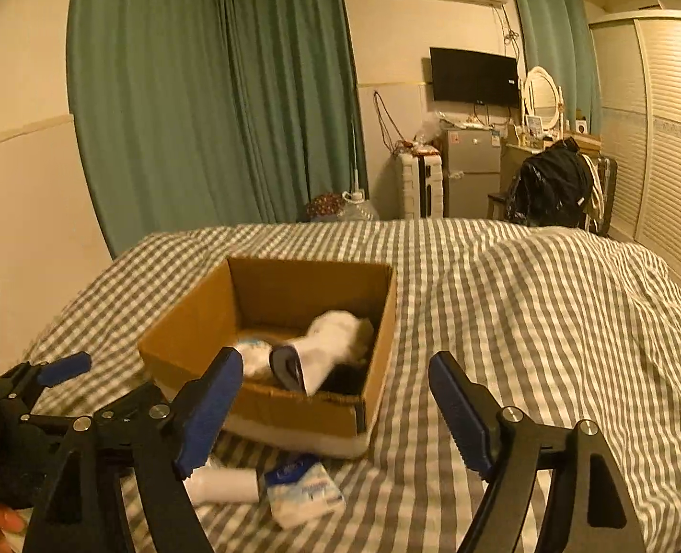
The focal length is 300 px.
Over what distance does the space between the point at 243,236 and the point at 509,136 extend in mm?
2164

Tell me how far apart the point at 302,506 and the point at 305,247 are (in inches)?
17.76

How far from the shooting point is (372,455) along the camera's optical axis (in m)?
0.230

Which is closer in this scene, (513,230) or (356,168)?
(513,230)

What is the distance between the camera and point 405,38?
163.3 centimetres

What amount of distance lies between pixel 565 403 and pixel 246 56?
262.0cm

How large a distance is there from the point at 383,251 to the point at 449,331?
0.205m

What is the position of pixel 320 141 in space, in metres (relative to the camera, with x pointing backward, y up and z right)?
(-2.203, 1.088, -0.160)

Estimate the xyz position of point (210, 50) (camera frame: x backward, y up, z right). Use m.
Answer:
(-1.456, 1.574, -0.901)

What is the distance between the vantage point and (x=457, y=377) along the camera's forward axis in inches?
3.57

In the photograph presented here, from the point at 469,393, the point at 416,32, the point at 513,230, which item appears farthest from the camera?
the point at 416,32

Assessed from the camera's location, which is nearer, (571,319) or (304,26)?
(571,319)

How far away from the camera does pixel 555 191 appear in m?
1.021

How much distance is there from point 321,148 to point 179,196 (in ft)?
4.348

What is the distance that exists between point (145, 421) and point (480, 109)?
2.470 metres

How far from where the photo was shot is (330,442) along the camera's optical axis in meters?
0.213

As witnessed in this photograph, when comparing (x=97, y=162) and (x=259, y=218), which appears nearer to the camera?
(x=97, y=162)

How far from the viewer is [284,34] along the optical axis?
5.613 ft

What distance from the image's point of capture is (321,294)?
0.361m

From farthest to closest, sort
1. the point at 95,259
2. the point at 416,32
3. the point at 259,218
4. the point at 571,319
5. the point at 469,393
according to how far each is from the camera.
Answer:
1. the point at 259,218
2. the point at 416,32
3. the point at 95,259
4. the point at 571,319
5. the point at 469,393

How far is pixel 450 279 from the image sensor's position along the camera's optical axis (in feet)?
1.324

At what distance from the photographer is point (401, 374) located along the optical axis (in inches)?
12.27

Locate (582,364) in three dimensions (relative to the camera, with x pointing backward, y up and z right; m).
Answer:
(-0.231, -0.096, 0.263)
